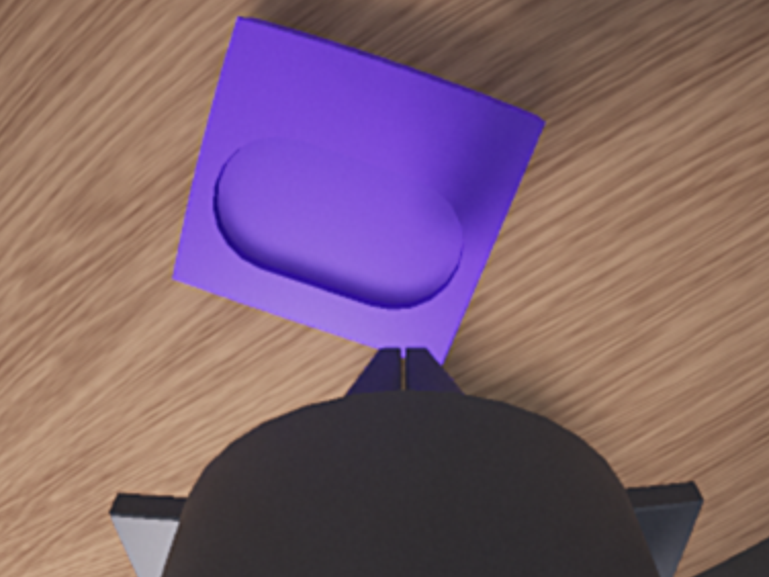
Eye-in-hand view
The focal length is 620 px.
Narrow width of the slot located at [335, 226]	4.0 cm
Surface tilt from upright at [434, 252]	90°
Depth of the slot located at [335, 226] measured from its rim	0.5 cm
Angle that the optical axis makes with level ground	67°
